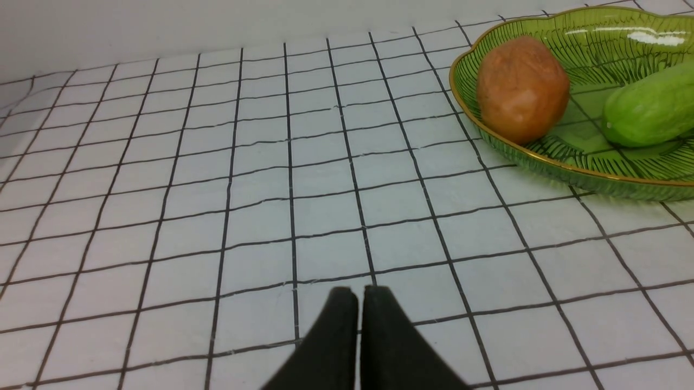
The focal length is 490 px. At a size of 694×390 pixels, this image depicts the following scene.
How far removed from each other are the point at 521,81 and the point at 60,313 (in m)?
0.309

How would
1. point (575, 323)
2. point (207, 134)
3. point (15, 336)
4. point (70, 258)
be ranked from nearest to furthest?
point (575, 323) < point (15, 336) < point (70, 258) < point (207, 134)

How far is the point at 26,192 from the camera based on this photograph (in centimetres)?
37.4

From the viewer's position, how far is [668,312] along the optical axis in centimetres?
24.3

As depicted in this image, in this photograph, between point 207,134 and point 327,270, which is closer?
point 327,270

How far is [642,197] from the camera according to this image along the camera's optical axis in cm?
28.3

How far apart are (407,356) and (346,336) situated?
0.012 metres

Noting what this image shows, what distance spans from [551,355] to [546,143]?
0.556 ft

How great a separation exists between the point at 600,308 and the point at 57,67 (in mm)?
561

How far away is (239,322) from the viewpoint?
26.6 centimetres

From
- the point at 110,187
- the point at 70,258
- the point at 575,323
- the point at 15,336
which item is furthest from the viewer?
the point at 110,187

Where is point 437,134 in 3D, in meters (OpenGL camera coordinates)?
(0.068, 0.051, -0.376)

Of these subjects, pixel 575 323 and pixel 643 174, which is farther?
pixel 643 174

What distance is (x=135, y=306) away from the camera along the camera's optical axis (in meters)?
0.281

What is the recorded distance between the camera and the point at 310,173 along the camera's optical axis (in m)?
0.357

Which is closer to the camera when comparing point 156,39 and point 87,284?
point 87,284

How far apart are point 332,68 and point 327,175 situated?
0.164 meters

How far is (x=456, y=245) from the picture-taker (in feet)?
0.954

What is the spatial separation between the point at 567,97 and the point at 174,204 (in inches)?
10.90

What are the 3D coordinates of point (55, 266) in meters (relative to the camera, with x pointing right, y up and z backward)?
(-0.186, -0.041, -0.312)

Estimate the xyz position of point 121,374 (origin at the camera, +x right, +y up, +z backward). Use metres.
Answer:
(-0.115, -0.088, -0.250)

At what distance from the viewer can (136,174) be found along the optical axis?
0.378 m

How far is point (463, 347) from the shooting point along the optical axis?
0.241 meters
